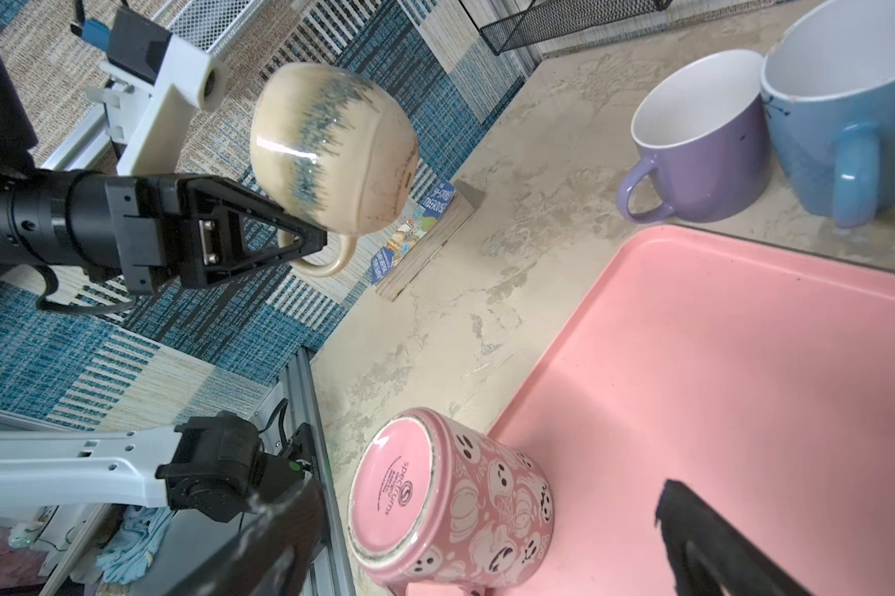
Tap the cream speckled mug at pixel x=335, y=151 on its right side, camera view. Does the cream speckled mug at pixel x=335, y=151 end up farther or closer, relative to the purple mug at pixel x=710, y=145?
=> farther
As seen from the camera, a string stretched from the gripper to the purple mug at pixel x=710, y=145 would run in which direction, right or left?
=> right
